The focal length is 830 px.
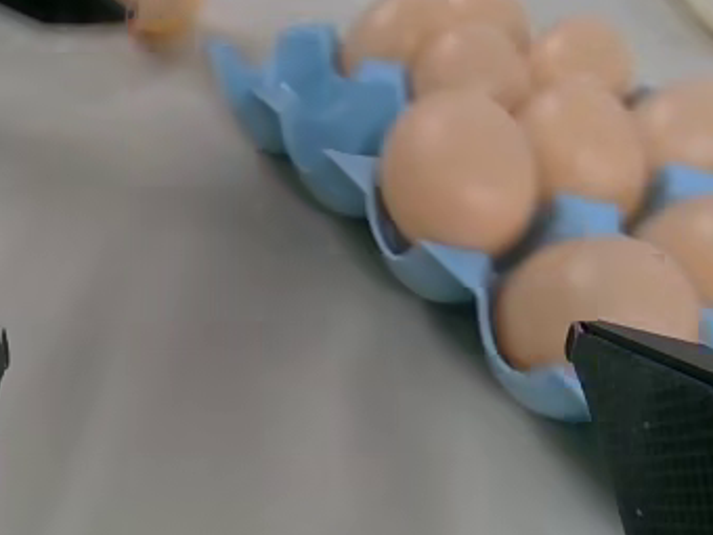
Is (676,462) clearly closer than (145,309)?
Yes

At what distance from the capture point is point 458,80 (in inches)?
10.93

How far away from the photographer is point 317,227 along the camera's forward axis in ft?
0.876

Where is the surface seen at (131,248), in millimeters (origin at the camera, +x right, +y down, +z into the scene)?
(-67, -6, 240)

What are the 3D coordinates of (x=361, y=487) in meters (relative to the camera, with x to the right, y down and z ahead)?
(0.001, 0.050, 0.190)

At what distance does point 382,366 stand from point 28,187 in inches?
4.97

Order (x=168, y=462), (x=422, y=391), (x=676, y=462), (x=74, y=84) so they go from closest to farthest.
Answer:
(x=676, y=462)
(x=168, y=462)
(x=422, y=391)
(x=74, y=84)

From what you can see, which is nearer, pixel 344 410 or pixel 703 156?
pixel 344 410

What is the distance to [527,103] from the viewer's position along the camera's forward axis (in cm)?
26.2

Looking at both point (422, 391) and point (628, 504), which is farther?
point (422, 391)

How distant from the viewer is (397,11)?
0.309 metres

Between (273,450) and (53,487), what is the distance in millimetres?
51

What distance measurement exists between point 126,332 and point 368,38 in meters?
0.151

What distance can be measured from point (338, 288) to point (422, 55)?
0.094m

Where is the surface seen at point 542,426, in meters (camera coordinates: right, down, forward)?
(0.046, 0.040, 0.217)

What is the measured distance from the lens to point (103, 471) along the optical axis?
17.9cm

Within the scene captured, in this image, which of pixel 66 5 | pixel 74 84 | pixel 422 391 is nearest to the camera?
pixel 422 391

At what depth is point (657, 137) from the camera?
27.8cm

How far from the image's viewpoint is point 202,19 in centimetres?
37.9

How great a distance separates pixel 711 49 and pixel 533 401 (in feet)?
1.084

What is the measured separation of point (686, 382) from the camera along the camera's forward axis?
0.083m

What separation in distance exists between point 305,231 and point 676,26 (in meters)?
0.318

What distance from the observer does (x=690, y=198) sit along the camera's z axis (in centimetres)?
23.5
